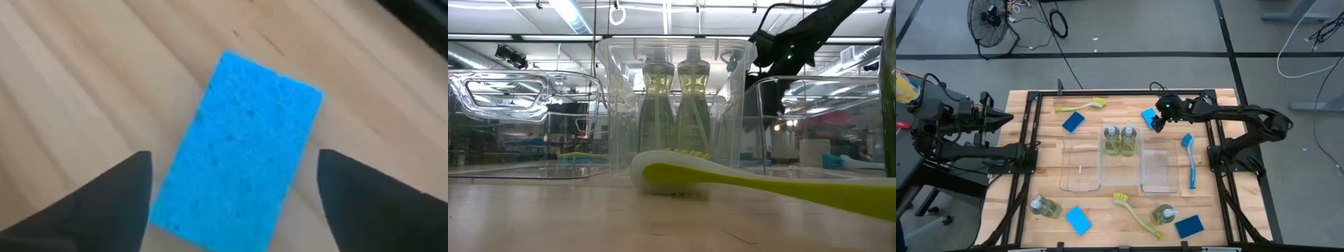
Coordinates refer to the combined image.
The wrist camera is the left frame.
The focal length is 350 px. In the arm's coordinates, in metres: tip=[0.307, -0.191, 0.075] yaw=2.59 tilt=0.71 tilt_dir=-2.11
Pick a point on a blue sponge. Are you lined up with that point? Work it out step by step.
Blue sponge: at (238, 170)
Where the gripper would land, going straight down: (227, 190)
Offset right in the image ≈ 0.007 m
Offset up in the image ≈ 0.010 m
Image right, in the arm's axes = (cos(yaw), sin(yaw)) = (cos(2.59), sin(2.59)) = (-0.852, 0.524)
Image up, in the arm's axes = (-sin(yaw), cos(yaw)) = (-0.524, -0.852)
Move = offset right × image right + offset up × image up = 0.007 × (-0.852, 0.524) + 0.010 × (-0.524, -0.852) = (-0.011, -0.005) m
New position = tip + move = (0.307, -0.191) + (-0.011, -0.005) = (0.296, -0.196) m
Distance to move = √((-0.011)² + (-0.005)²) = 0.012 m
Lined up (within 0.02 m)? 0.012 < 0.02, so yes
